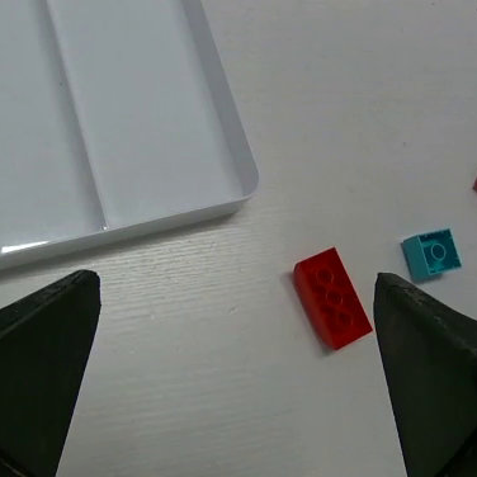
forward distance from the fingertips along the gripper's axis to the small teal brick at (431,254) (centimetres) = 14.0
the small teal brick at (431,254) left or right of hand = right
L/R offset from the jaws to the white tray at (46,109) (centimetres) = left by 13.4
the white tray camera depth (centimetres) = 33.3
